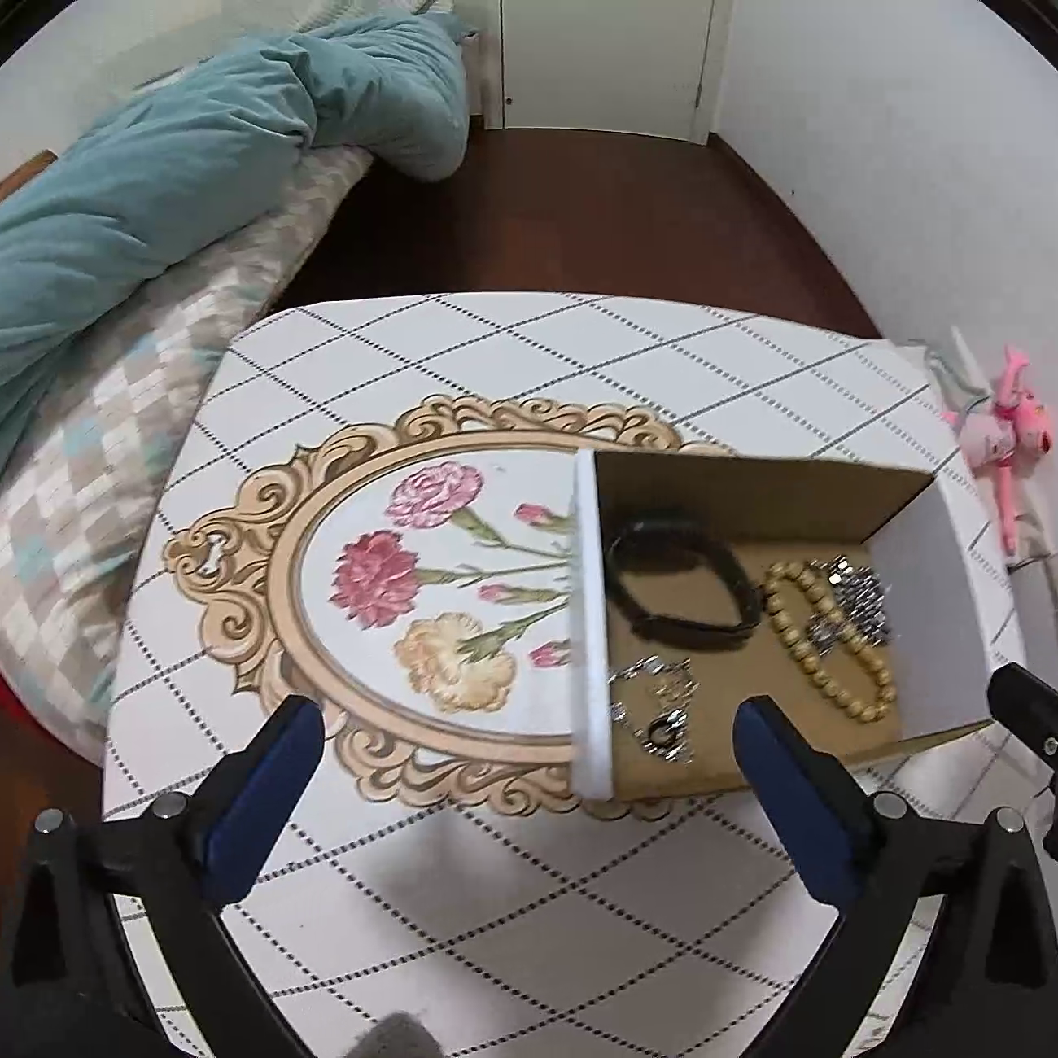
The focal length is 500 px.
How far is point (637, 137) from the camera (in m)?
1.475
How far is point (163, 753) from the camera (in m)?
0.187
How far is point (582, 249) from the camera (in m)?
1.051
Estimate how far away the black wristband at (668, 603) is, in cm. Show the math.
Real size ≈ 5.5 cm
Edge pixels: (643, 638), (717, 540)
Size in pixels = √((717 − 643)² + (638 − 540)²) = 123 px
Depth = focal length × real size / size in pixels = 500 × 5.5 / 123 = 22.4 cm
